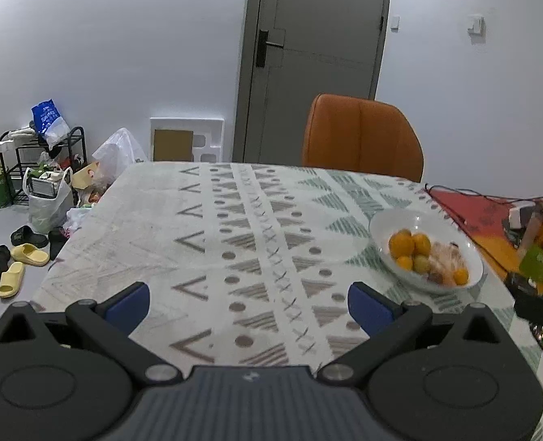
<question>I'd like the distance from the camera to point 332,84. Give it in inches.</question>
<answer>roughly 68.1 in</answer>
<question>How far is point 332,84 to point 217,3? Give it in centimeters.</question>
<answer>roughly 86.3 cm</answer>
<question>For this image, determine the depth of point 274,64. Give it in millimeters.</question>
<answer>roughly 1620 mm</answer>
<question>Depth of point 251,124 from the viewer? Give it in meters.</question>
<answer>roughly 1.795 m</answer>
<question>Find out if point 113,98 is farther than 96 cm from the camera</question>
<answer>yes</answer>
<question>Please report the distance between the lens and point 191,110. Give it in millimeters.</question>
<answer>roughly 1690 mm</answer>
